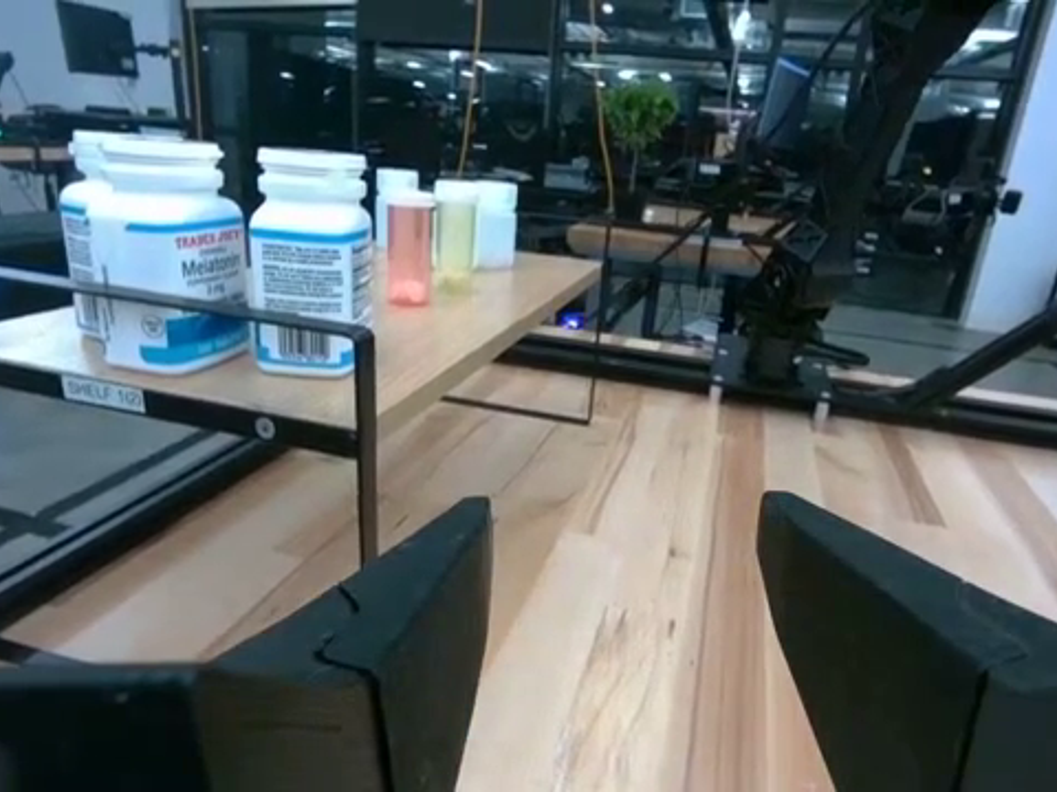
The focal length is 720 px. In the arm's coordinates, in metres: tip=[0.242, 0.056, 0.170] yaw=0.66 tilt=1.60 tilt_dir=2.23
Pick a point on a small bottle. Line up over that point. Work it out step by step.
Small bottle: at (408, 205)
Where the gripper would land: below the image
Offset right in the image ≈ -0.095 m
Offset up in the image ≈ 0.299 m
Image right, in the arm's axes = (cos(yaw), sin(yaw)) = (cos(0.66), sin(0.66)) = (0.790, 0.613)
Image up, in the arm's axes = (-sin(yaw), cos(yaw)) = (-0.613, 0.790)
Move = offset right × image right + offset up × image up = -0.095 × (0.790, 0.613) + 0.299 × (-0.613, 0.790) = (-0.258, 0.178) m
Goal = tip + move = (0.242, 0.056) + (-0.258, 0.178) = (-0.016, 0.234) m
Length of the move = √((-0.258)² + 0.178²) = 0.313 m
Lined up before moving (within 0.02 m)? 0.313 ≥ 0.02, so no
